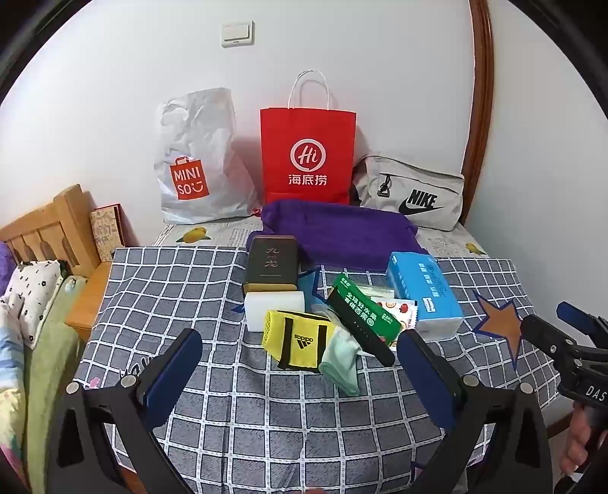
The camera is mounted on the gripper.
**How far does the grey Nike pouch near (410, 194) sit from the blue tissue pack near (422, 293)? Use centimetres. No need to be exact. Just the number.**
35

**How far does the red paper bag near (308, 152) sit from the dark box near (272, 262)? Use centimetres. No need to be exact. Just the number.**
32

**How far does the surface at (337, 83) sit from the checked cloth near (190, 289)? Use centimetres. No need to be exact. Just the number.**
64

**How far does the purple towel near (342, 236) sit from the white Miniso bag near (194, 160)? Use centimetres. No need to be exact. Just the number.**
37

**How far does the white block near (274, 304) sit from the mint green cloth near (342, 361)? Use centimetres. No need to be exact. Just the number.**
11

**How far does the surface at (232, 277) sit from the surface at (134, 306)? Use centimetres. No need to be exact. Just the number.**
19

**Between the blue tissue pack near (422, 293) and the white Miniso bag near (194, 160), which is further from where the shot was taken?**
white Miniso bag

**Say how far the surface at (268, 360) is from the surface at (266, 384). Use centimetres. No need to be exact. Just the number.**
4

